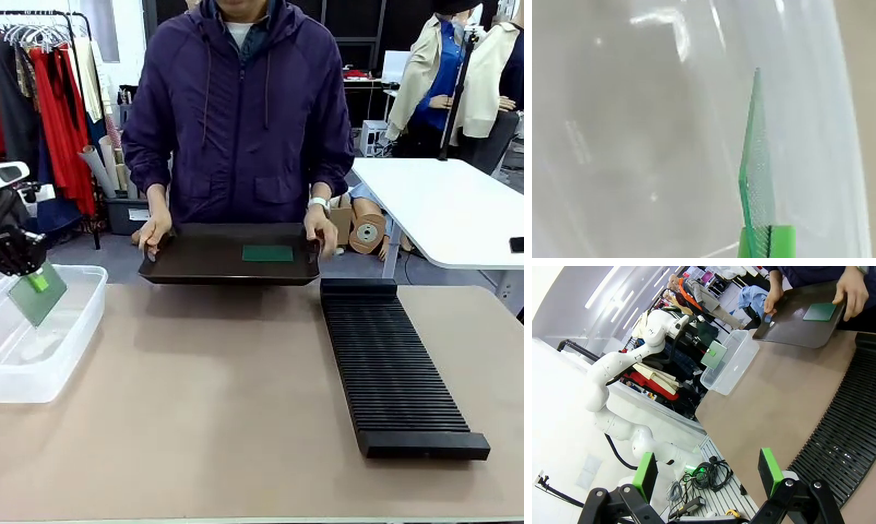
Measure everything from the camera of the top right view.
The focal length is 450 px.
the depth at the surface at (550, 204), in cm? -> Approx. 29.8 centimetres
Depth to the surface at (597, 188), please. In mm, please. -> Approx. 302 millimetres
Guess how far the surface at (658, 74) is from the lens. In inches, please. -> Approx. 11.4 inches
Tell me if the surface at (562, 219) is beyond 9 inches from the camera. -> Yes
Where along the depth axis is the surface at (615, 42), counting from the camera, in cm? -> Approx. 27.8 centimetres
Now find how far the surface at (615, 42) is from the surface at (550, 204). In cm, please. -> Approx. 11.8 centimetres
